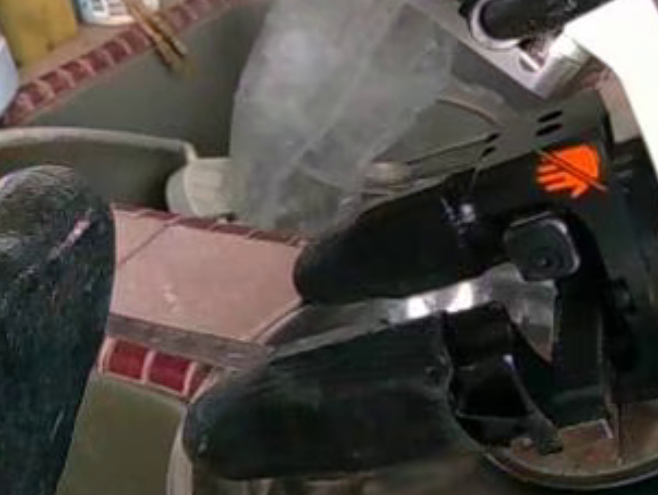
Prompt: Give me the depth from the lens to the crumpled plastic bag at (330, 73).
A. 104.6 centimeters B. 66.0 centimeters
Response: B

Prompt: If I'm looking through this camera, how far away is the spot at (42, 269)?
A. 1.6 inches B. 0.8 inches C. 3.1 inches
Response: C

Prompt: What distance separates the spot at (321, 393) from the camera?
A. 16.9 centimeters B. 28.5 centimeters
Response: A

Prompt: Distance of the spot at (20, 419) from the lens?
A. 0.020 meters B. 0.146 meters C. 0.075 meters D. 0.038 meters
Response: C

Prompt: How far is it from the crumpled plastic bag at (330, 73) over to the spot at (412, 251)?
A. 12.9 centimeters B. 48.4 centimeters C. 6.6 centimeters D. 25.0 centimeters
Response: B

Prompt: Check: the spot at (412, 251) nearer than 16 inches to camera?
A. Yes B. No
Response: A

